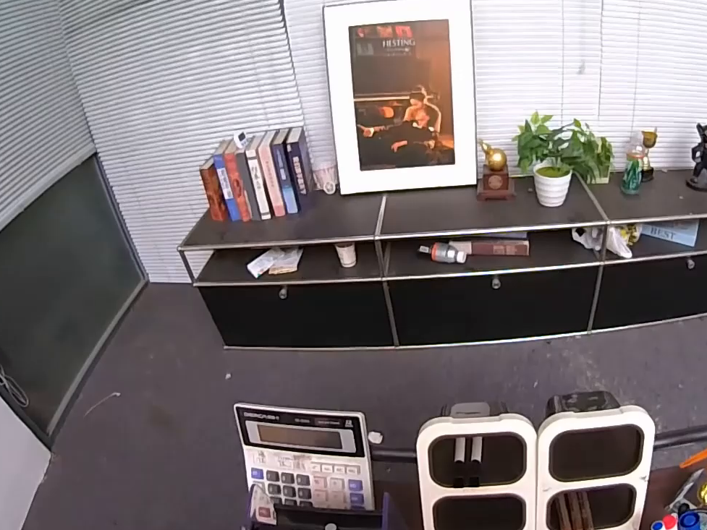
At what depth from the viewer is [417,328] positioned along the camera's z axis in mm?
2008

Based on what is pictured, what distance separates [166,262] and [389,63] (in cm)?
152.8

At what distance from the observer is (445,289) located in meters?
1.789

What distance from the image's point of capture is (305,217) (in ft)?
5.152

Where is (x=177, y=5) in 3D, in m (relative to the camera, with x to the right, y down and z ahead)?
(-0.729, -0.939, 1.403)

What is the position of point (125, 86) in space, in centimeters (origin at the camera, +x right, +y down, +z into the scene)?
(-102.4, -71.1, 163.4)

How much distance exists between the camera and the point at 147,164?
73.45 inches

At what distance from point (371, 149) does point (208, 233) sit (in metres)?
0.666

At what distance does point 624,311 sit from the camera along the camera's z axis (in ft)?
4.507

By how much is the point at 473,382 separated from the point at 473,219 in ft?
1.880

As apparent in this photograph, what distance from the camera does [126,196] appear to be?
1.980m

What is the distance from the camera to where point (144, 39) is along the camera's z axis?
4.943 feet

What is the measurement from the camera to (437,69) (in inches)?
54.31

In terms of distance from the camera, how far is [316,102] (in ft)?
5.056

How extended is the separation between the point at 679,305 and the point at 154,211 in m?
2.314

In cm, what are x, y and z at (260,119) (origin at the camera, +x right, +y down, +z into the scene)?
(-37.2, -54.2, 162.3)
